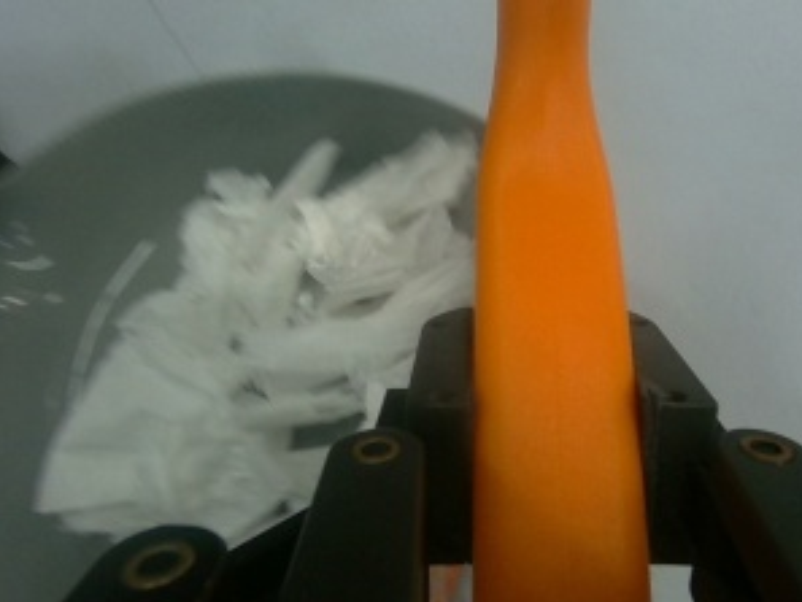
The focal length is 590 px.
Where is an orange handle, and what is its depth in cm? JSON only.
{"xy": [560, 516], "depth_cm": 7.5}
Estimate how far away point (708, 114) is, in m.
0.20
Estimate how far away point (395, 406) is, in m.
0.09
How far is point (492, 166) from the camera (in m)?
0.11
